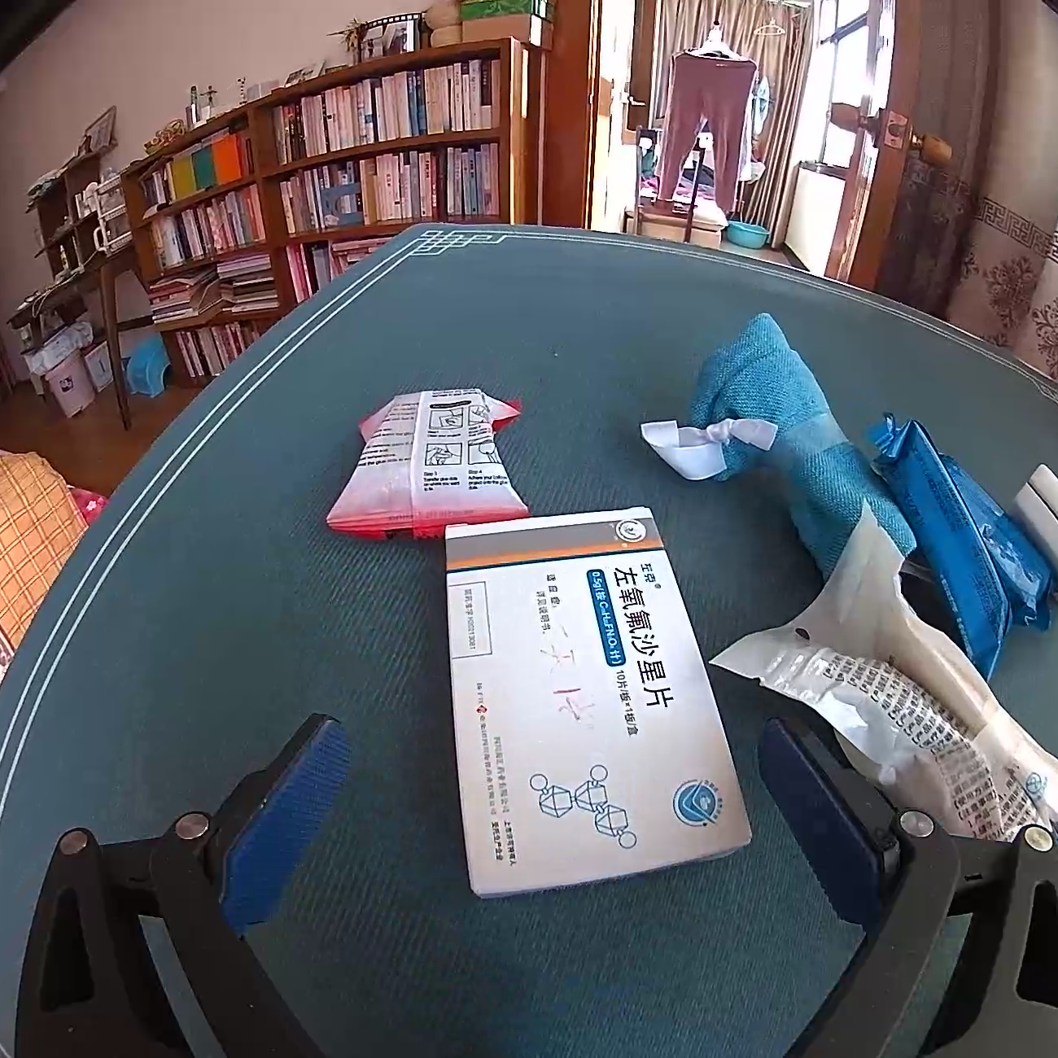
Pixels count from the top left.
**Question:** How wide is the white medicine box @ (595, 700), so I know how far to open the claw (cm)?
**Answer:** Around 6.2 cm

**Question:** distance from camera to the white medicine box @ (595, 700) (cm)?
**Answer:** Around 11.4 cm

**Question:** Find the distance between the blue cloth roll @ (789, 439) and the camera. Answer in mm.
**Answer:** Around 152 mm

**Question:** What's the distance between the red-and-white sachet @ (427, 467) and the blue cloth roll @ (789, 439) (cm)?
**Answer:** Around 11.9 cm

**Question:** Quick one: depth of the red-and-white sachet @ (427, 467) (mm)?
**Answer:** Around 153 mm

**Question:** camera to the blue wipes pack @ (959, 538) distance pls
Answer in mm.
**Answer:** Around 122 mm

